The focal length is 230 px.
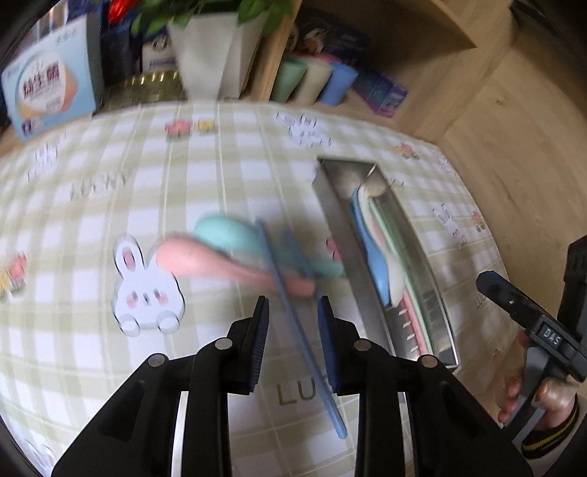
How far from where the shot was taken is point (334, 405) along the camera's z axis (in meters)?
0.16

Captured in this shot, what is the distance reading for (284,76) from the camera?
0.33 metres

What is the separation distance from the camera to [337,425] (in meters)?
0.15

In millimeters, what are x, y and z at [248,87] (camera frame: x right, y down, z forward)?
(-91, -323, 380)

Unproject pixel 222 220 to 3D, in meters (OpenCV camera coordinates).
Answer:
(-0.064, -0.022, 0.202)

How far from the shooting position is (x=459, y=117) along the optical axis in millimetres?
445

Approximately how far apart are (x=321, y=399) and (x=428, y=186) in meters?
0.42

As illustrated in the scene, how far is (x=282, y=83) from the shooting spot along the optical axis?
13.55 inches

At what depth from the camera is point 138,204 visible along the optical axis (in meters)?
0.20

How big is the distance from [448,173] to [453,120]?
17.8cm

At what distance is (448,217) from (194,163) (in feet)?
1.46

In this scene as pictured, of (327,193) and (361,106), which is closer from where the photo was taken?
(327,193)

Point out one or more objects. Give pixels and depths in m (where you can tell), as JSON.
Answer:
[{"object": "pink spoon", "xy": [191, 257], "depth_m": 0.184}, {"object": "steel utensil tray", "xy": [418, 253], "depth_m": 0.230}, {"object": "teal spoon", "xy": [228, 233], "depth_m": 0.198}, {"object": "wooden wall", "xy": [521, 147]}, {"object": "blue spoon", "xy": [374, 257], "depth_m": 0.232}]

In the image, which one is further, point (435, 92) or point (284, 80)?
point (435, 92)

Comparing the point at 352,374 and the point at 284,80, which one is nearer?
the point at 352,374

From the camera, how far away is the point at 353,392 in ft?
0.21

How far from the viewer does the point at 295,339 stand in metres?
0.19

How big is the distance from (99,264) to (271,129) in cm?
29.3
